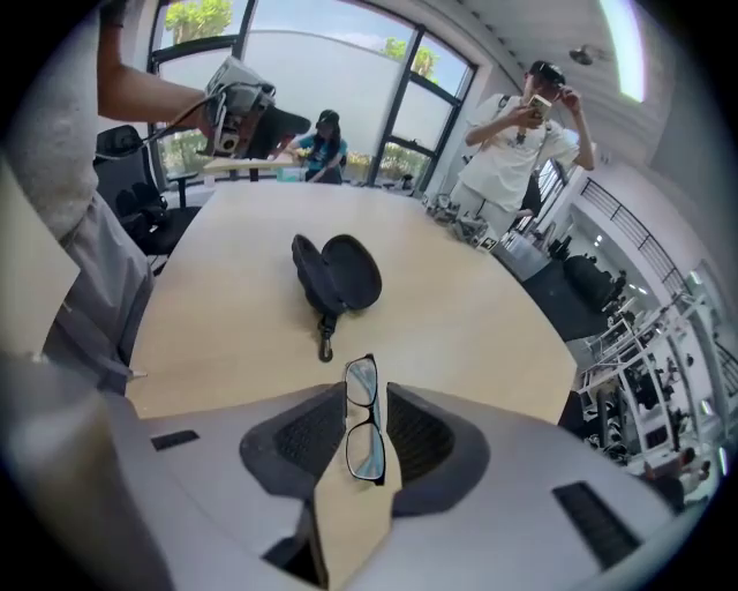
The point at (409, 231) is at a depth of 53 cm.
The point at (221, 196) is at a depth of 43 cm.
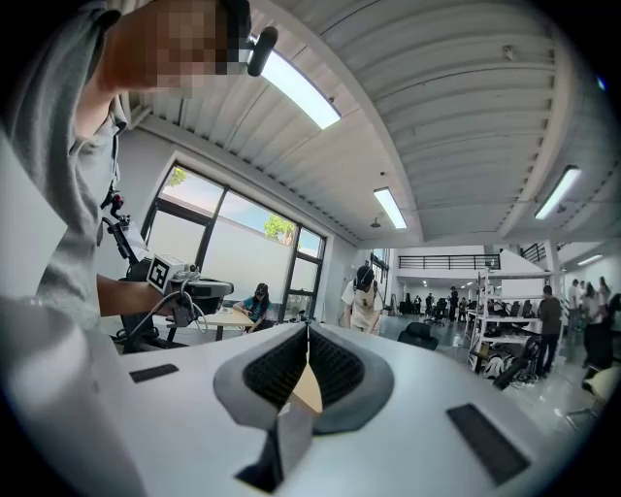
The point at (247, 171) is at a depth of 201 cm.
The point at (179, 292) is at a depth of 23 cm.
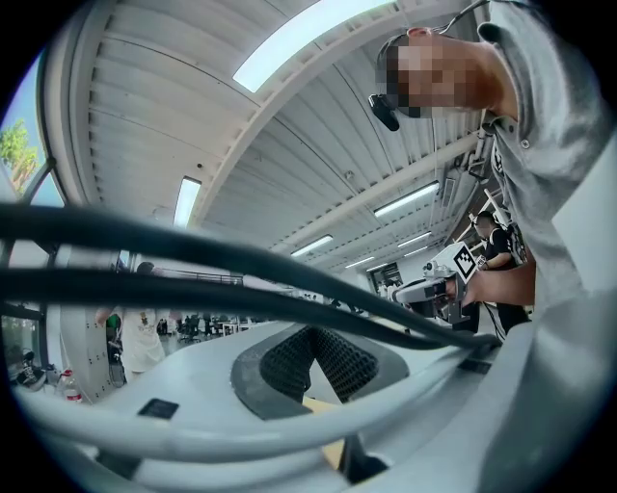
The point at (276, 198) is at a depth of 214 cm.
The point at (441, 179) is at a depth of 218 cm.
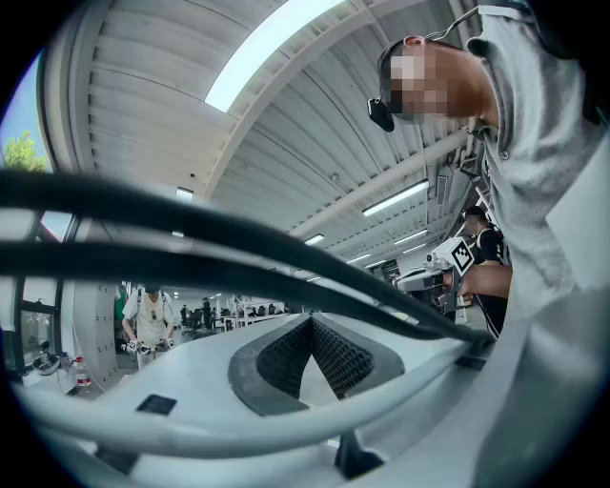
The point at (193, 160) is at a depth of 127 cm.
The point at (408, 146) is at a depth of 156 cm.
